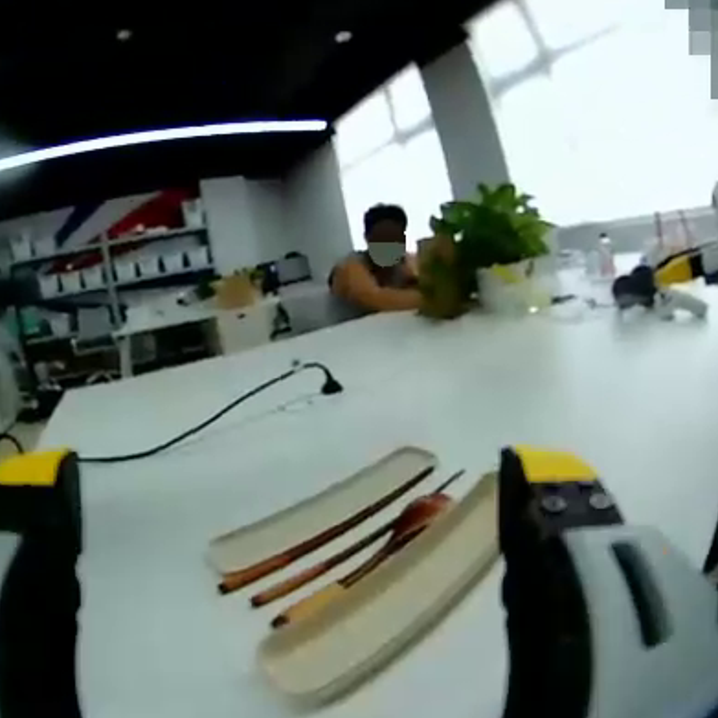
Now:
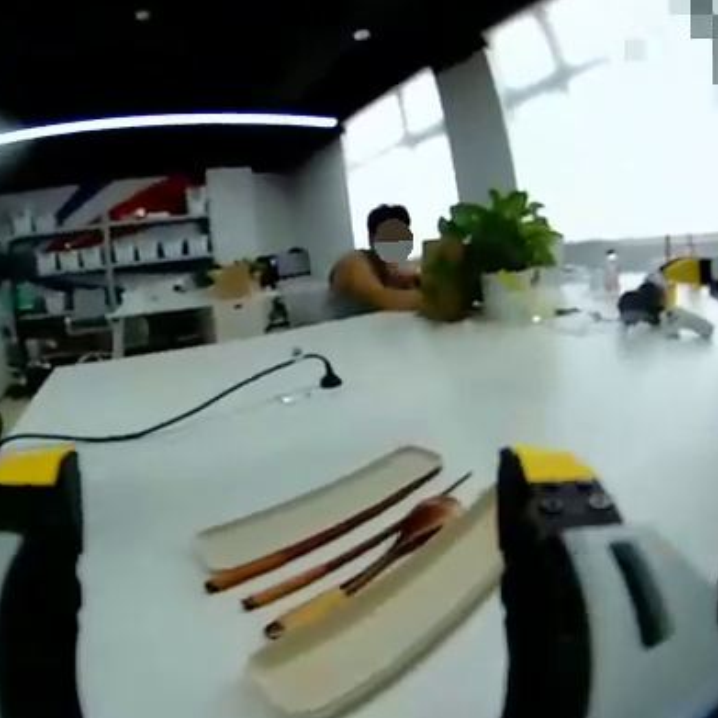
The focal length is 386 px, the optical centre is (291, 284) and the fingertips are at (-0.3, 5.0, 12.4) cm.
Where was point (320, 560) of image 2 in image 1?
[321, 559]
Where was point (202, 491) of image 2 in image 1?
[213, 501]
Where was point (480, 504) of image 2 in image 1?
[469, 499]
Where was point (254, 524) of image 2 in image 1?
[261, 529]
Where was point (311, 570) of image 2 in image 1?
[312, 568]
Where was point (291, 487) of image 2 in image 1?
[294, 493]
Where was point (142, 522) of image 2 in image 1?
[158, 532]
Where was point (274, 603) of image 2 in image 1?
[279, 599]
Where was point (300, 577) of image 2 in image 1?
[302, 575]
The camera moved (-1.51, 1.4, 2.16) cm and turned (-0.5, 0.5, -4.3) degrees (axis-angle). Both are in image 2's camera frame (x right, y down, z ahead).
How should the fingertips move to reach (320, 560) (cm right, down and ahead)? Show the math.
Same point in image 1: (321, 559)
Lens distortion: too large to triangulate
Estimated depth ≈ 21.9 cm
Right of the camera ≈ 2.0 cm
Down from the camera ≈ 19.3 cm
From the fingertips = (right, down, depth) − fingertips = (2.0, 19.3, 21.9) − (-0.3, 5.0, 12.4) = (2.3, 14.3, 9.5) cm
Between the fingers? no
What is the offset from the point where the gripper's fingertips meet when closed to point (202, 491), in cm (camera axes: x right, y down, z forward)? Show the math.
Same point in image 1: (213, 501)
Lens distortion: too large to triangulate
Estimated depth ≈ 32.7 cm
Right of the camera ≈ -8.6 cm
Down from the camera ≈ 19.9 cm
From the fingertips = (right, down, depth) − fingertips = (-8.6, 19.9, 32.7) − (-0.3, 5.0, 12.4) = (-8.3, 14.9, 20.3) cm
Between the fingers? no
